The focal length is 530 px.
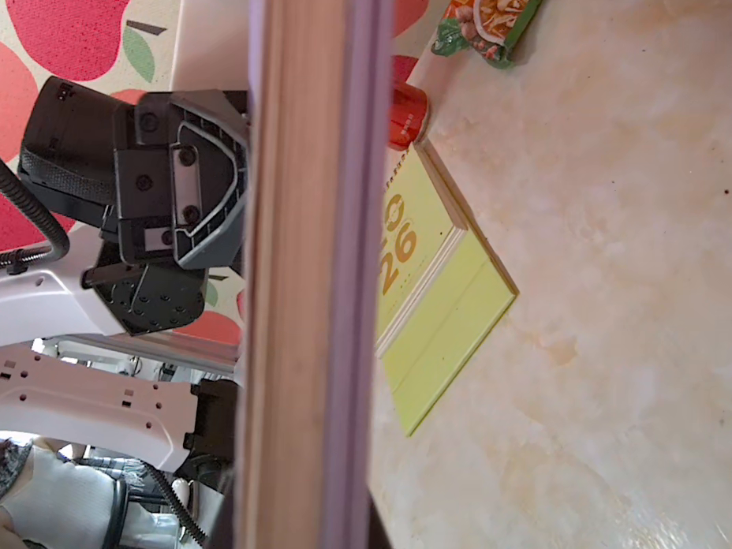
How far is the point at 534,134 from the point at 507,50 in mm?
77

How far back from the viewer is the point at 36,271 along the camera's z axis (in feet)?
0.97

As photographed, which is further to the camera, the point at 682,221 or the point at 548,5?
the point at 548,5

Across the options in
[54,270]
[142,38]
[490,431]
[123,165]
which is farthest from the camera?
[142,38]

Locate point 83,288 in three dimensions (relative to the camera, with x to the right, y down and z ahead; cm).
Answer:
(-16.4, 0.7, 29.0)

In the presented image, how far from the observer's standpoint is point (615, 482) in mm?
311

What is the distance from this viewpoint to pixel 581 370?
339 mm

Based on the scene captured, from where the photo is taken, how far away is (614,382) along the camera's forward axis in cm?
32.0

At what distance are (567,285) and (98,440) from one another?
0.40m

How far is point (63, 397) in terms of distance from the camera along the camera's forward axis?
1.474 ft

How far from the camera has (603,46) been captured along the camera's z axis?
366 mm

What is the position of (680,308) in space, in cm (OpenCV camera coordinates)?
(15.3, 1.2, 29.6)

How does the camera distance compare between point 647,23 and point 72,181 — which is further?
point 647,23

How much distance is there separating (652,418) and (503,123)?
23.3cm

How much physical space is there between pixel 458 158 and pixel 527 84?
0.09 meters

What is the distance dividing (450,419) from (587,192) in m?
0.18

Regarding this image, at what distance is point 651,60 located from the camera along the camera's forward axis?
330mm

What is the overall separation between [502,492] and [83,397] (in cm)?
34.4

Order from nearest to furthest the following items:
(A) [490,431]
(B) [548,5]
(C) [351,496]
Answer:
1. (C) [351,496]
2. (A) [490,431]
3. (B) [548,5]

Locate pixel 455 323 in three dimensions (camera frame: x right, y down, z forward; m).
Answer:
(0.066, 0.031, 0.440)

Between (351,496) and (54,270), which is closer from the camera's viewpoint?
(351,496)

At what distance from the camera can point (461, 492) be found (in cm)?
40.6

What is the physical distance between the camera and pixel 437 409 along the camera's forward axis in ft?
1.46
